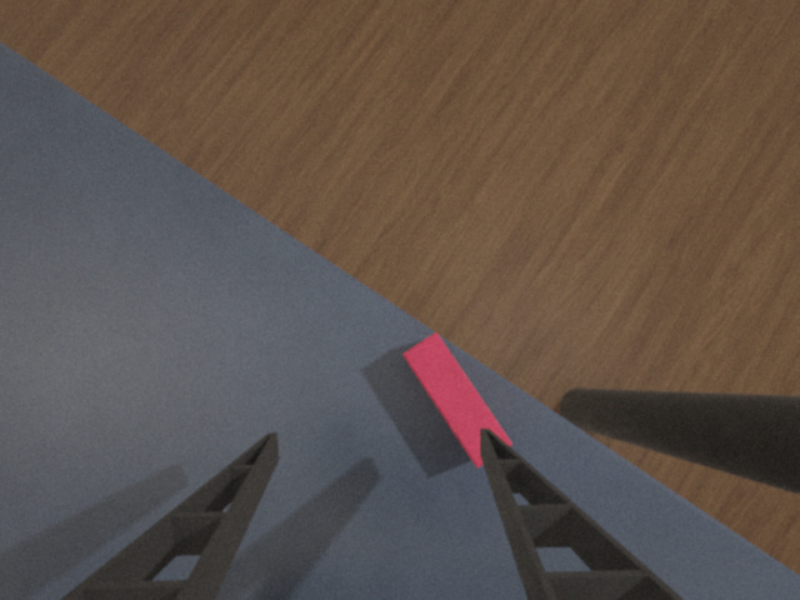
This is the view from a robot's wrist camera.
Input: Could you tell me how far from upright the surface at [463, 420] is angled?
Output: 90°.
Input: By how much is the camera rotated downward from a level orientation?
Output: 79°.
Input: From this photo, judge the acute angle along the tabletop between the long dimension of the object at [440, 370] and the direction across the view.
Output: 57°.
